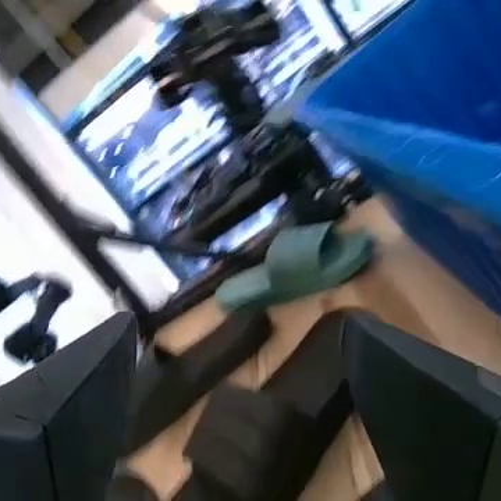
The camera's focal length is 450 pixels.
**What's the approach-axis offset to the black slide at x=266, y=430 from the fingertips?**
0.185 m.

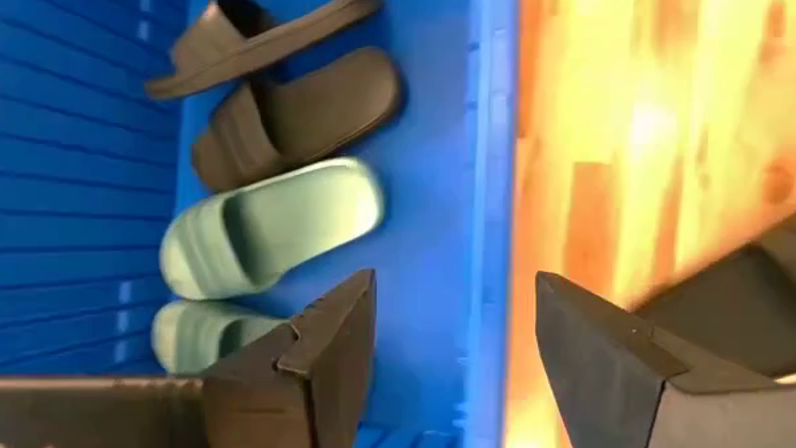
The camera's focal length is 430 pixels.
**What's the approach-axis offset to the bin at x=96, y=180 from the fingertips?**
0.294 m.

